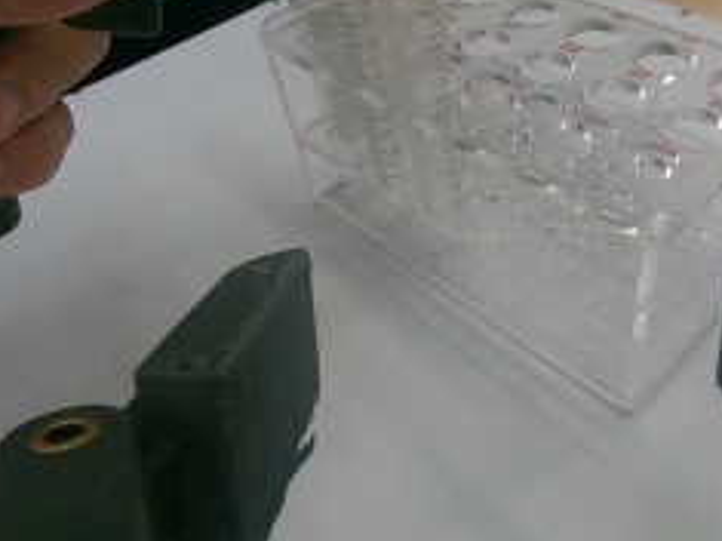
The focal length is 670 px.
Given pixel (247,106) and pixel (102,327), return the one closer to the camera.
pixel (102,327)
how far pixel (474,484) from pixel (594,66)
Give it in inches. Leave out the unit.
4.8
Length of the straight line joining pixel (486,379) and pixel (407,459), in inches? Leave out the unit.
1.4
